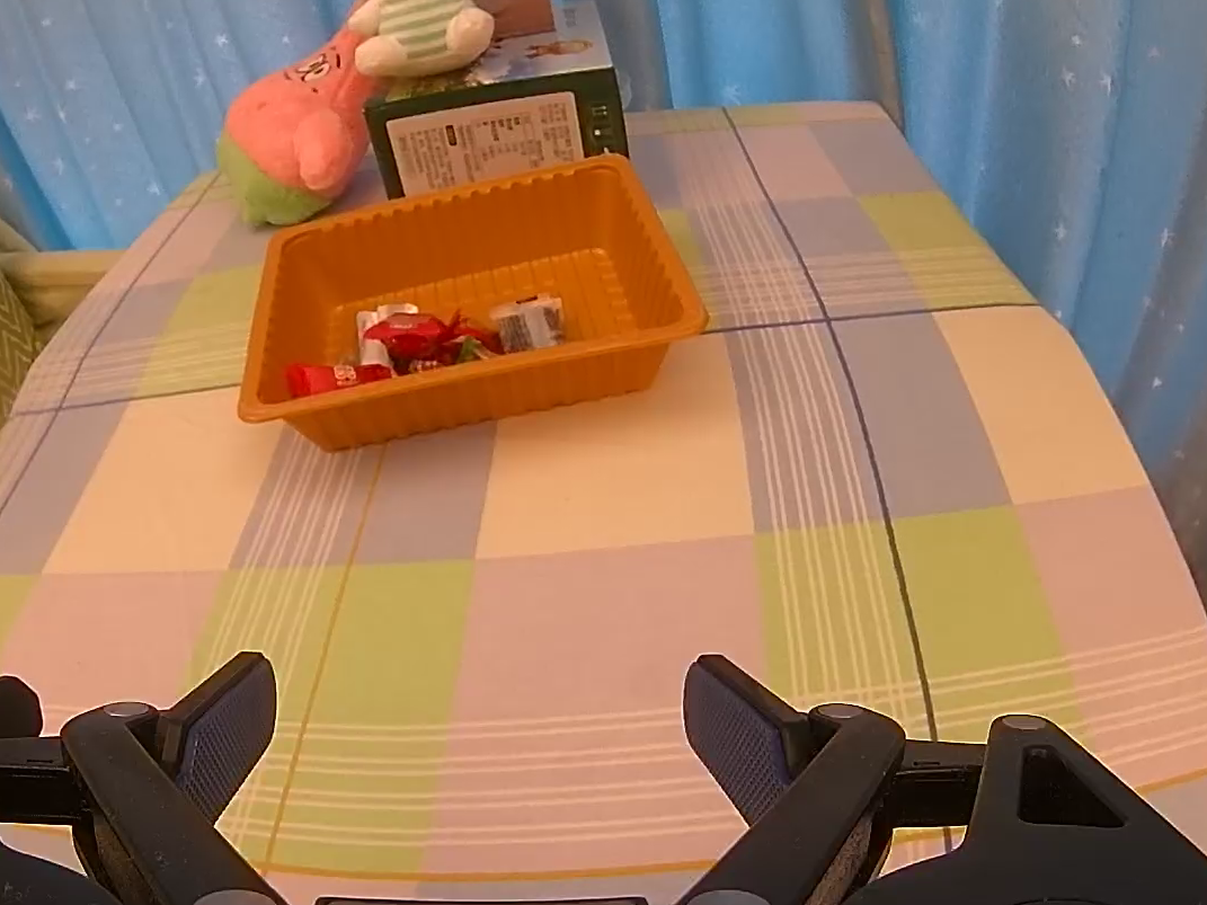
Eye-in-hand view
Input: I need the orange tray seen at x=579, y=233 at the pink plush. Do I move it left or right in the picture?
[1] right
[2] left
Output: 2
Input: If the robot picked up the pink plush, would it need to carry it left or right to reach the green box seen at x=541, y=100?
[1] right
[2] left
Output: 1
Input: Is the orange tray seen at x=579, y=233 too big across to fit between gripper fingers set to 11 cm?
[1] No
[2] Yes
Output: 2
